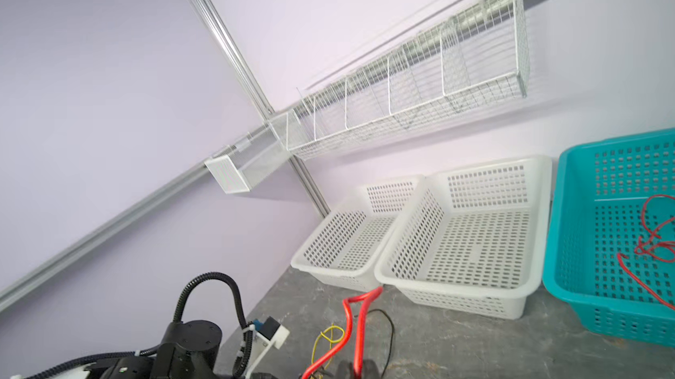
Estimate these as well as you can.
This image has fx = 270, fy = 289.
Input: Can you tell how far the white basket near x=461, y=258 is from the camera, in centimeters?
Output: 57.0
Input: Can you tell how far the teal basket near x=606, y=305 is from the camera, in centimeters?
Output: 28.8
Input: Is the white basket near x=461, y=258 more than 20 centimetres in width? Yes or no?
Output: yes
